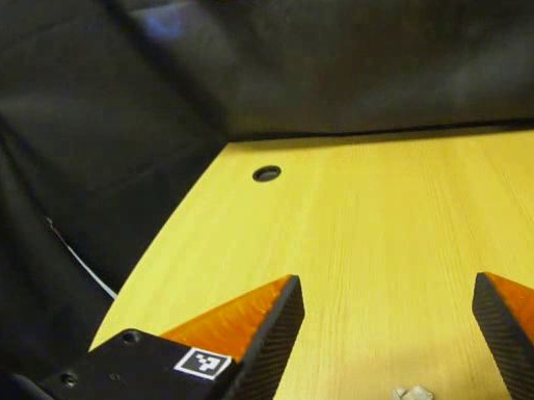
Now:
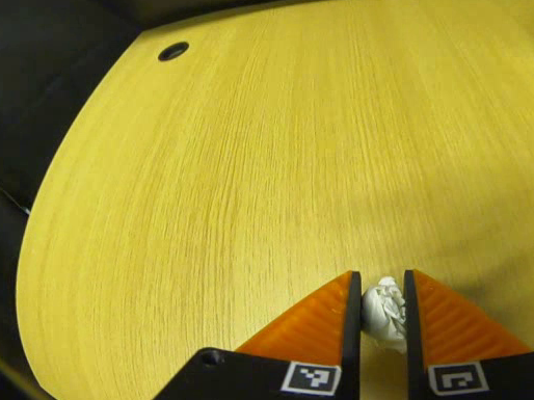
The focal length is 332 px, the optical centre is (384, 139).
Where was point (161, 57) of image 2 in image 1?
[255, 177]
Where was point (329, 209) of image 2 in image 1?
[422, 322]
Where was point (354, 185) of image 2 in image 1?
[440, 305]
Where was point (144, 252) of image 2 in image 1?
hidden
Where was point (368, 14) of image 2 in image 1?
[439, 154]
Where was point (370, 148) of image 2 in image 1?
[451, 276]
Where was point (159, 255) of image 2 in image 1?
hidden
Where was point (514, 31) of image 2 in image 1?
out of view
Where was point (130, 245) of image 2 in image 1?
hidden
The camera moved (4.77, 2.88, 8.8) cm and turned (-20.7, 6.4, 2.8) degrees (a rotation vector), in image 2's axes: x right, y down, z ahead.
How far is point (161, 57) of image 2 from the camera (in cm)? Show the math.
In image 1: (255, 177)
Lens distortion: too large to triangulate
Depth by eye ~ 38.5 cm
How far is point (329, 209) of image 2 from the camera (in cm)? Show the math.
In image 1: (422, 322)
Lens distortion: too large to triangulate
Depth by eye ~ 23.0 cm
